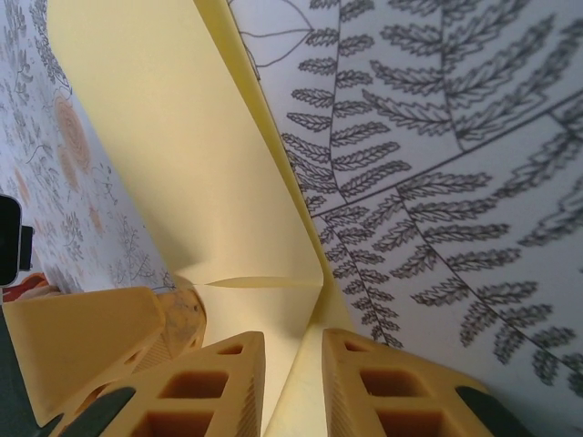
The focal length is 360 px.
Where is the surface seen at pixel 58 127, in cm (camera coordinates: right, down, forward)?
(-13.3, -5.2, 20.2)

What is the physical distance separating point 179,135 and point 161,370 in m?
0.07

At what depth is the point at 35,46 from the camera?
0.18 m

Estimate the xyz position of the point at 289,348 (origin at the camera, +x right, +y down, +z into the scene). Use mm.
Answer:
(-1, 39, 107)

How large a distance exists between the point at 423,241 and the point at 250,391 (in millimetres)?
42

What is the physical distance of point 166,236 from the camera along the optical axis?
14.3 centimetres

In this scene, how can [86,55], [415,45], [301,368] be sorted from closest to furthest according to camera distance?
[415,45] < [301,368] < [86,55]

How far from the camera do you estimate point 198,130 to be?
0.10m

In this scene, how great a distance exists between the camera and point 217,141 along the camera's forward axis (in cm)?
9.5

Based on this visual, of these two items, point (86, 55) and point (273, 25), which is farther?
point (86, 55)

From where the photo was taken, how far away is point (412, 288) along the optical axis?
0.07 meters

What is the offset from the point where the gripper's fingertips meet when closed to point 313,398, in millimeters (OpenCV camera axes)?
(6, 21, 15)

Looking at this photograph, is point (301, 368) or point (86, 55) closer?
point (301, 368)

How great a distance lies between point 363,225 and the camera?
0.07 meters

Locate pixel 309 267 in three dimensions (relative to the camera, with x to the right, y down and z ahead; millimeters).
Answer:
(4, 12, 87)

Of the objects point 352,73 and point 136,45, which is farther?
point 136,45

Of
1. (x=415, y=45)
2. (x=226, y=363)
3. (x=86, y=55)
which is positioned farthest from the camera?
(x=86, y=55)

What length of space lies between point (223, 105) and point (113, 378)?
0.277 ft

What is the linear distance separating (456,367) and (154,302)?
0.297 ft

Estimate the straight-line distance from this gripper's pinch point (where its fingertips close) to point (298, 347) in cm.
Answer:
1.0

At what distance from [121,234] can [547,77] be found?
191 mm

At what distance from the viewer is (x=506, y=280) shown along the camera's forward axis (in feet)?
0.18

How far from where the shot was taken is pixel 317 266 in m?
0.09

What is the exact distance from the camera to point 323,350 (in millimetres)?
92

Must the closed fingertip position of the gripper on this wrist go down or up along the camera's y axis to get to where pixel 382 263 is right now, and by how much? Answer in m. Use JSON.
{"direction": "up", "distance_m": 0.025}

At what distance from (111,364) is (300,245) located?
0.217 ft

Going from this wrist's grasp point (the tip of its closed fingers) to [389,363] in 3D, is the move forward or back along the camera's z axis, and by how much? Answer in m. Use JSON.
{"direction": "back", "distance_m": 0.021}
